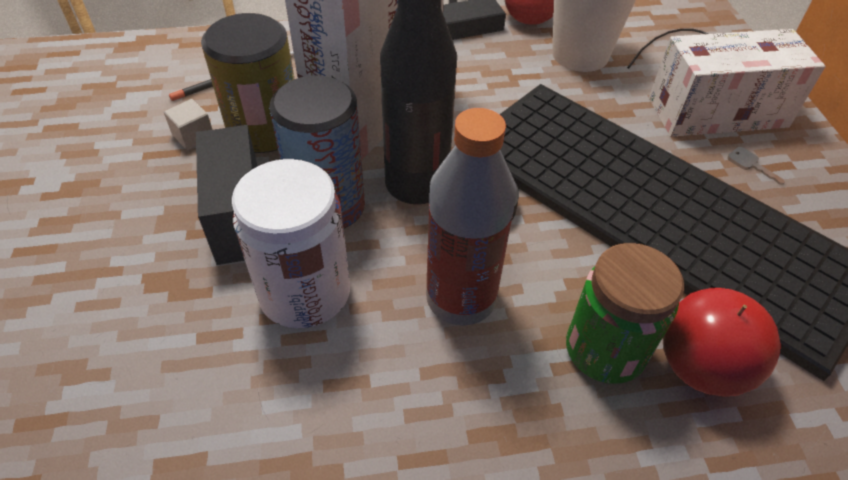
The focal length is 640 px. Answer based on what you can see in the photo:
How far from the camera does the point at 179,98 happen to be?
0.673 metres

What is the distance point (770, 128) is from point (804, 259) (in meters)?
0.187

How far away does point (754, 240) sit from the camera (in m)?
0.544

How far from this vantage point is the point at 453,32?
742 millimetres

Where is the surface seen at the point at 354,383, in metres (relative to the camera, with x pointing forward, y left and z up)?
(0.472, 0.051, -0.105)

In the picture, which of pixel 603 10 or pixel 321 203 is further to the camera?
pixel 603 10

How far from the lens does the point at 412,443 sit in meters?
0.444

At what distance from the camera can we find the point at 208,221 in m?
0.497

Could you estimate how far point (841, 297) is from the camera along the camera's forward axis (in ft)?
1.667

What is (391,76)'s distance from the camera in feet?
1.599

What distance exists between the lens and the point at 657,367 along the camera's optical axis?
485 mm

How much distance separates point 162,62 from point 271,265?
0.399m

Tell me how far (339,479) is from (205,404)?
0.113 meters

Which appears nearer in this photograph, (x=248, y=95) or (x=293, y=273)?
(x=293, y=273)

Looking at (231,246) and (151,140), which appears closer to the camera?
(231,246)

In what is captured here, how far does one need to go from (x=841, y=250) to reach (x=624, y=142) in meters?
0.203

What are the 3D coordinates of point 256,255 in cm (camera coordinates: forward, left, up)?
(43.1, 11.2, -1.0)
